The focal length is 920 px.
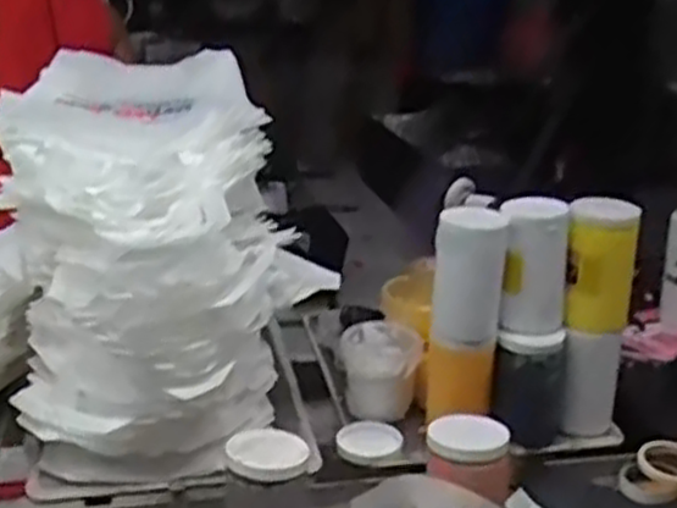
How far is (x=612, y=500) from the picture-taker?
124.5 centimetres

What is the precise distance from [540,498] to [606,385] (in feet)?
0.70

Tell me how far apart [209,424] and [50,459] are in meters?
0.23

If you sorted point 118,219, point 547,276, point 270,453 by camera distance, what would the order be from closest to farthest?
point 270,453, point 118,219, point 547,276

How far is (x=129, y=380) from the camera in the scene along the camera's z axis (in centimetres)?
116.9

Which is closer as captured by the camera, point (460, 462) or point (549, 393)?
point (460, 462)

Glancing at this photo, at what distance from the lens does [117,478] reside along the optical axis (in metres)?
1.22

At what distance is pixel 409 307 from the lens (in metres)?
1.41

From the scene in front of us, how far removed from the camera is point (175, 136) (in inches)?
50.90

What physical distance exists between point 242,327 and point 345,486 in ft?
0.82

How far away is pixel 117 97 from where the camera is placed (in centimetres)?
148.0

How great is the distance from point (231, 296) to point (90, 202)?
0.22 meters

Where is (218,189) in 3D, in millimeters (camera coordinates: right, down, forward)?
(-156, -84, 1192)

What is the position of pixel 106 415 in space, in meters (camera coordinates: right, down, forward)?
(-0.301, 0.210, 1.182)

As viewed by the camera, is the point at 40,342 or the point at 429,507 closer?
the point at 429,507

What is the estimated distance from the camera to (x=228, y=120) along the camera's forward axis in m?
1.34

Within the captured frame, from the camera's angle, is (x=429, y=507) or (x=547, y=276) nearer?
(x=429, y=507)

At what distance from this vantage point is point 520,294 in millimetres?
1290

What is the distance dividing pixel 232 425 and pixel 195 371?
0.27 meters

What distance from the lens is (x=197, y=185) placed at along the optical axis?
1.20m

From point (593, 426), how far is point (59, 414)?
757 millimetres

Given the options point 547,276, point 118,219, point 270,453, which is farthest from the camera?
point 547,276

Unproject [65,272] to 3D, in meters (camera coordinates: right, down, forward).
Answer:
(-0.355, 0.025, 1.180)
